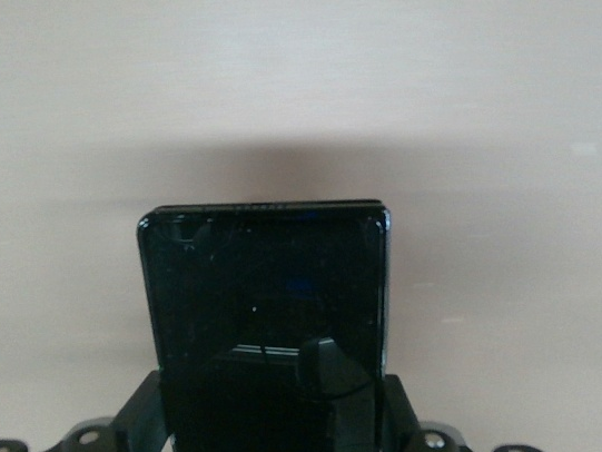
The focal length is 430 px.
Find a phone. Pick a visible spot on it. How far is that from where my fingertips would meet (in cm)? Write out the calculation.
Where the fingertips would meet: pixel (278, 390), depth ≈ 16.4 cm
Phone: pixel (267, 293), depth ≈ 12.7 cm
Ahead = object depth - fingertip depth = 12.7 - 16.4 = -3.7 cm
Right of the fingertips ≈ -0.1 cm
Down from the fingertips ≈ -4.2 cm
Straight-line distance = √(ahead² + right² + down²) = √((-3.7)² + (-0.1)² + (-4.2)²) = 5.6 cm
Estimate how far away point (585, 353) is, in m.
0.213
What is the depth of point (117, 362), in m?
0.214
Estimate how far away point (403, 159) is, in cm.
18.9
